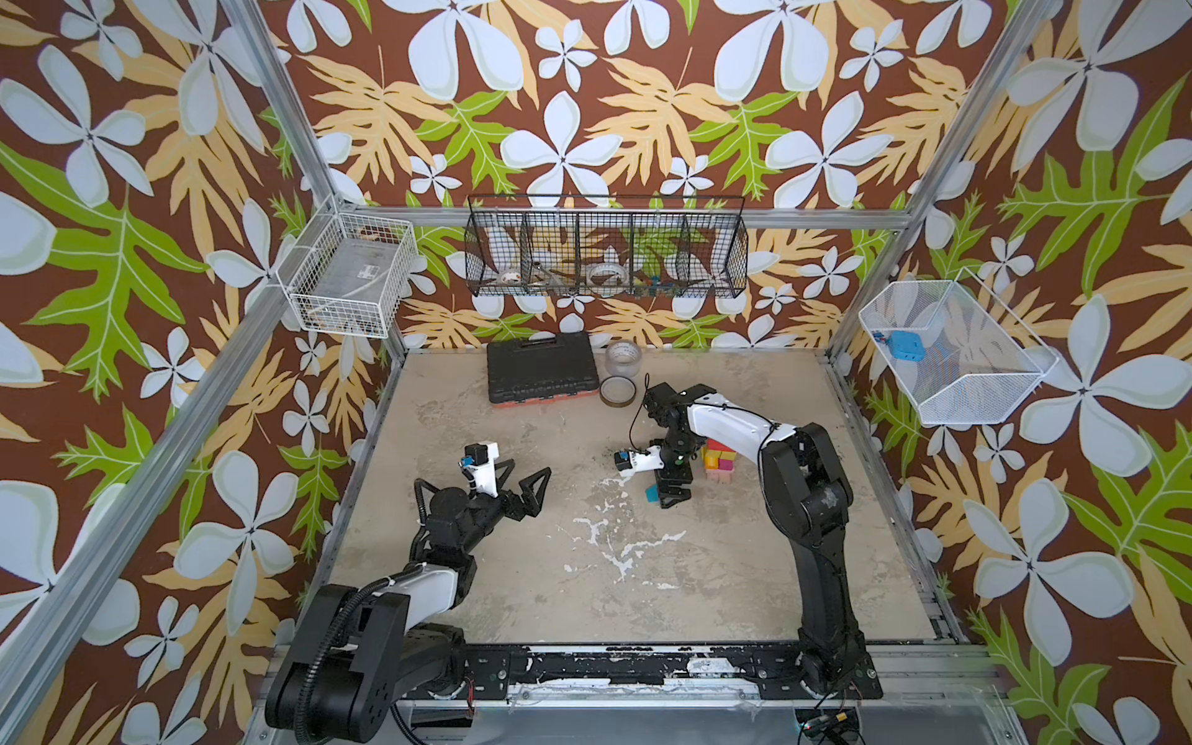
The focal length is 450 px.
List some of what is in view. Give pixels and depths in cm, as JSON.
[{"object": "clear tape roll", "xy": [623, 357], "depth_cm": 121.3}, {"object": "white wire basket", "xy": [350, 275], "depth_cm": 87.6}, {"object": "black base rail", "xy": [781, 671], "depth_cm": 75.6}, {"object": "black red tool case", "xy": [544, 369], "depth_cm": 114.6}, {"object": "blue object in basket", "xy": [904, 344], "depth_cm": 87.1}, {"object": "white tape roll in basket", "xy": [601, 273], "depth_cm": 99.8}]
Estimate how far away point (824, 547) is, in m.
0.58
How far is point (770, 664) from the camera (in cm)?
76.3
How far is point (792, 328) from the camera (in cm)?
122.1
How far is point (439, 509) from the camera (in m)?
0.67
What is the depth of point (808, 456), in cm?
61.8
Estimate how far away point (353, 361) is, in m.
1.05
